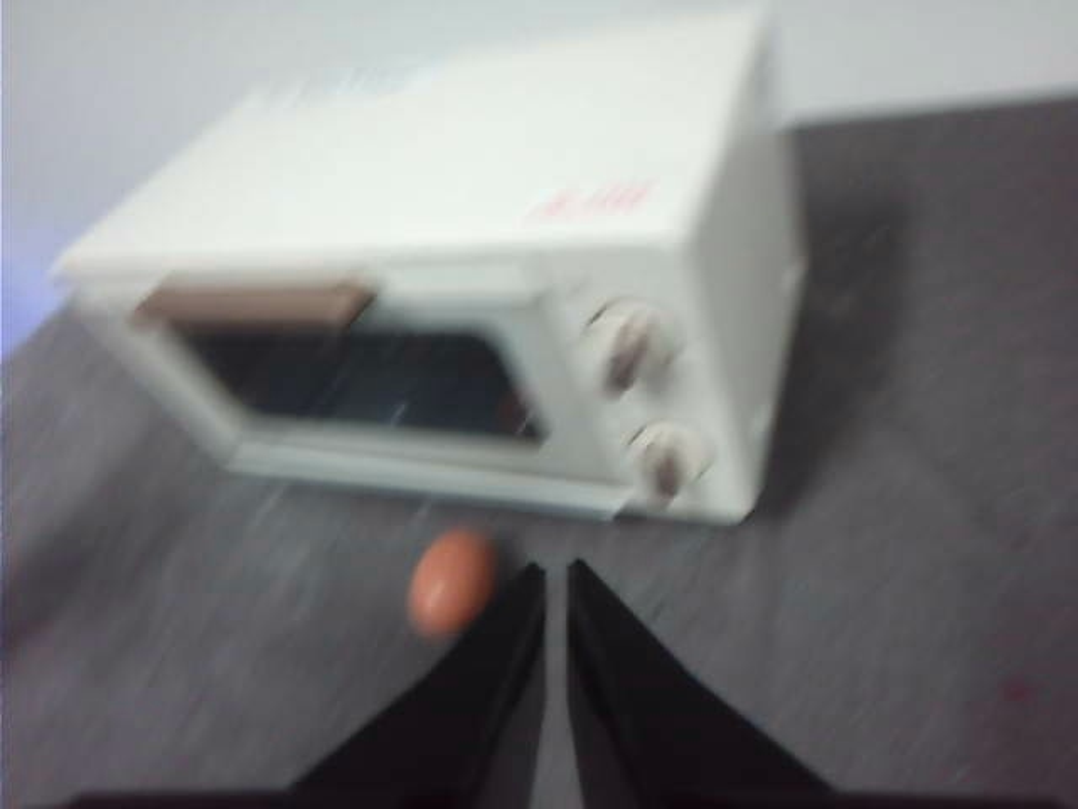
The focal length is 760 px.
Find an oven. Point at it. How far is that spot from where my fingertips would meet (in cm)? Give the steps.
Where the fingertips would meet: at (558, 584), depth ≈ 12.3 cm
Oven: at (453, 278), depth ≈ 31.7 cm
Forward = object depth − fingertip depth = 31.7 − 12.3 = 19.4 cm
Right of the fingertips ≈ -4.2 cm
Down from the fingertips ≈ -8.1 cm
Distance = √(forward² + right² + down²) = √(19.4² + (-4.2)² + (-8.1)²) = 21.4 cm
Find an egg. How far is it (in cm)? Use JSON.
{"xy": [450, 583], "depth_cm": 39.5}
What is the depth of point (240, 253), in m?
0.355
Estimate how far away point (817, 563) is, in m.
0.380
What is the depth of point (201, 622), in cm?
47.2
